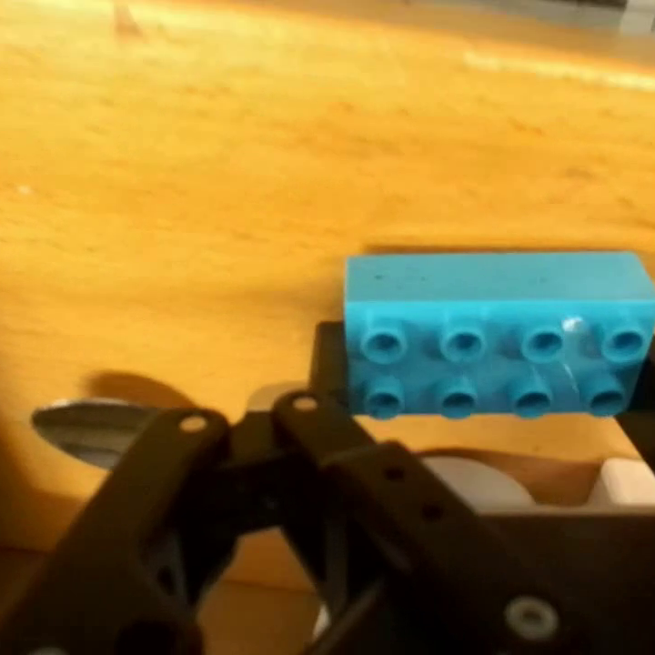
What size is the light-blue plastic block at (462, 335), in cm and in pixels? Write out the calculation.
Real size: about 6.4 cm
Opposite edges: (346, 337), (652, 333)
Apparent size = sqrt((652 - 346)^2 + (337 - 333)^2) = 306 px
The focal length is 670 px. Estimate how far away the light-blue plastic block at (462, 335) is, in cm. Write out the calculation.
Distance from the camera = focal length * real size / apparent size = 670 * 6.4 / 306 = 14.0 cm
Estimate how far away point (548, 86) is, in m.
0.128
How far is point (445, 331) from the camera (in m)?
0.138
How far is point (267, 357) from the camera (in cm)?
16.8
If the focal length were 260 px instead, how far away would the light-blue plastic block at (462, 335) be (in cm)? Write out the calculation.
Distance from the camera = focal length * real size / apparent size = 260 * 6.4 / 306 = 5.4 cm
